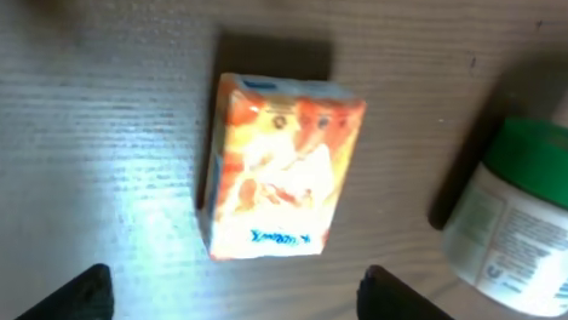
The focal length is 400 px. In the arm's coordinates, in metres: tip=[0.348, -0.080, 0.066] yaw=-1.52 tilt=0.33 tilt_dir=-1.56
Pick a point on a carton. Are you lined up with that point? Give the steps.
Carton: at (281, 166)
Going straight down, the gripper lands at: (168, 146)
Error right in the picture ≈ 0.038 m
Error up in the picture ≈ 0.000 m
Picture right, in the arm's axes = (cos(yaw), sin(yaw)) = (cos(-1.52), sin(-1.52)) = (0.051, -0.999)
Picture up, in the arm's axes = (-sin(yaw), cos(yaw)) = (0.999, 0.051)
Move = error right * picture right + error up * picture up = 0.038 * (0.051, -0.999) + 0.000 * (0.999, 0.051) = (0.002, -0.038) m
New position = tip + move = (0.348, -0.080) + (0.002, -0.038) = (0.350, -0.118) m
Distance to move = sqrt(0.002^2 + (-0.038)^2) = 0.038 m
Lined up (within 0.02 m)? 0.038 >= 0.02, so no
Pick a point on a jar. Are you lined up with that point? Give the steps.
Jar: at (538, 220)
Going straight down, the gripper lands at: (168, 146)
Error right in the picture ≈ 0.156 m
Error up in the picture ≈ -0.035 m
Picture right, in the arm's axes = (cos(yaw), sin(yaw)) = (cos(-1.52), sin(-1.52)) = (0.051, -0.999)
Picture up, in the arm's axes = (-sin(yaw), cos(yaw)) = (0.999, 0.051)
Move = error right * picture right + error up * picture up = 0.156 * (0.051, -0.999) + (-0.035) * (0.999, 0.051) = (-0.027, -0.158) m
New position = tip + move = (0.348, -0.080) + (-0.027, -0.158) = (0.321, -0.238) m
Distance to move = sqrt((-0.027)^2 + (-0.158)^2) = 0.160 m
Lined up (within 0.02 m)? 0.160 >= 0.02, so no
